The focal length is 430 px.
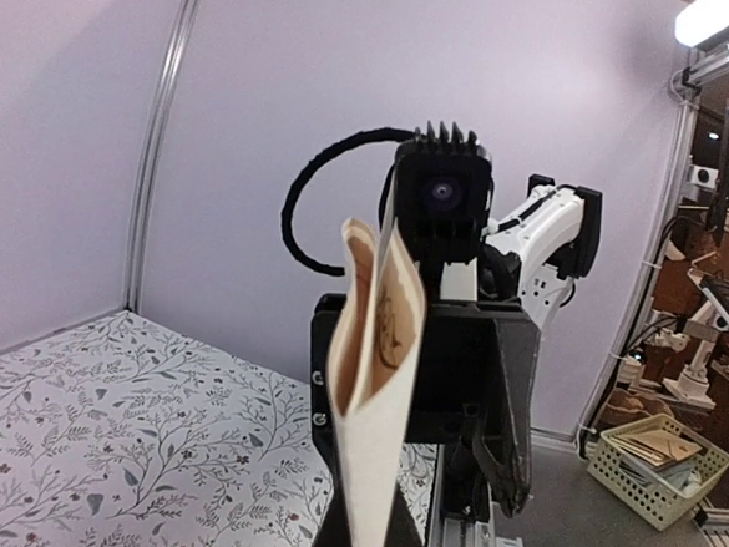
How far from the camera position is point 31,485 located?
335 millimetres

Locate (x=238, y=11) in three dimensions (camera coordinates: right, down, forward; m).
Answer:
(-0.264, -0.544, 0.744)

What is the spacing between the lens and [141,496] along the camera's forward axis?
395 millimetres

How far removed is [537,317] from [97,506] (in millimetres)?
566

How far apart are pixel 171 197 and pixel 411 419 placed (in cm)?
82.2

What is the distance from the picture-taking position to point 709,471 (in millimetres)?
597

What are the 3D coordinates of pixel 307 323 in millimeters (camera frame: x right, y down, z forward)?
(-112, 98, 823)

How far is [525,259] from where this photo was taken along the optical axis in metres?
0.365

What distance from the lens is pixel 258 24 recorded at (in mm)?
741

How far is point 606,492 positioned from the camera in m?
0.583

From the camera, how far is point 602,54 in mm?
620

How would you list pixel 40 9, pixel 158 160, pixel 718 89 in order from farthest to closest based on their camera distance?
1. pixel 158 160
2. pixel 718 89
3. pixel 40 9

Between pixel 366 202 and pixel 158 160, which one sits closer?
pixel 366 202

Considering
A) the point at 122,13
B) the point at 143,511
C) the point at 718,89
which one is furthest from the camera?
the point at 122,13

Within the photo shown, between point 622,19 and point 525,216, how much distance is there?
1.800 ft

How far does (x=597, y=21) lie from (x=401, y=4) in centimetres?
37.1

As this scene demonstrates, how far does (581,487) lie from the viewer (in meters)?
0.595

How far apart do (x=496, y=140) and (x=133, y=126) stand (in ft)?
2.351

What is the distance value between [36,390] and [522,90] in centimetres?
93.0

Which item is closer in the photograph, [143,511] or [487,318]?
[487,318]

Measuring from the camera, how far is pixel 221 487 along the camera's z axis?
1.491 feet

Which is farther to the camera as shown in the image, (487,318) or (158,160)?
(158,160)

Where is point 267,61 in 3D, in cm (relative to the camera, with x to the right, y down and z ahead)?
(-19.2, -41.6, 75.1)
